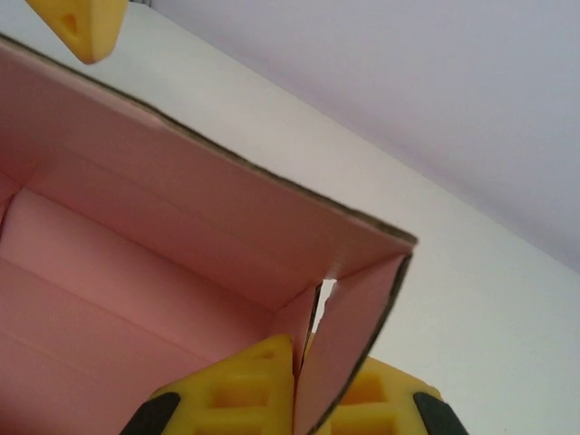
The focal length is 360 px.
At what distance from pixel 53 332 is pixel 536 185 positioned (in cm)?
56.2

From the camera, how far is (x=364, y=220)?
0.07 metres

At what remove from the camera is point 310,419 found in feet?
0.18

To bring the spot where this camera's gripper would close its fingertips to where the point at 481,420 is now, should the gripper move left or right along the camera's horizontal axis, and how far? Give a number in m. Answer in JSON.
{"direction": "right", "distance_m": 0.112}

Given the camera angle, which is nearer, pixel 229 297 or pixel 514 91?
pixel 229 297

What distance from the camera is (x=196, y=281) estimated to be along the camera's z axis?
0.16 m

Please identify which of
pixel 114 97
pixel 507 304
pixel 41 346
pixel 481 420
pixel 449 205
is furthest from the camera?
pixel 449 205

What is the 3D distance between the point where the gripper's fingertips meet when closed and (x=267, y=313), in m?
0.07

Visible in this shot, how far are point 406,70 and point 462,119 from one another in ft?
0.35

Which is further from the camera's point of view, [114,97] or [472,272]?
[472,272]

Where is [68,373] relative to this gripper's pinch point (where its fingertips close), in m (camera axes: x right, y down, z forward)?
(-0.090, 0.027, 0.046)

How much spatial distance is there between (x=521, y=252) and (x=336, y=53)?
1.275ft

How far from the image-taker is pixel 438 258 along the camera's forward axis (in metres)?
0.34

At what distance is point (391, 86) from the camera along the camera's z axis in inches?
20.97

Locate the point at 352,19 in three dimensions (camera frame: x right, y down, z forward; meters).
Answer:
(0.090, -0.295, 0.524)

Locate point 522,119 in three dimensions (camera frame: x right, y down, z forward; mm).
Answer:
(307, -130, 465)

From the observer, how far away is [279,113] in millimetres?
473

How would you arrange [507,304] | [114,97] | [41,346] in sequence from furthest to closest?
[507,304] → [41,346] → [114,97]

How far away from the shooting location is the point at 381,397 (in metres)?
0.06

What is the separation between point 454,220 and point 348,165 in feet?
0.47

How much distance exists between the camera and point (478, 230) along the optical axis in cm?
42.6

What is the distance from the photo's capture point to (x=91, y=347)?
5.82 inches

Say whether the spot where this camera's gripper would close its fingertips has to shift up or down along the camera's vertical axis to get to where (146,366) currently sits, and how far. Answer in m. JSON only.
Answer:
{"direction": "down", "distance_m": 0.028}

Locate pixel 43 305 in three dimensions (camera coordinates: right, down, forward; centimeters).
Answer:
(-10.7, 3.9, 15.2)

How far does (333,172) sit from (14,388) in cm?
32.6

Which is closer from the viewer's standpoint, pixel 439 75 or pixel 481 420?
pixel 481 420

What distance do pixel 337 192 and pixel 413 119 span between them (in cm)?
25.3
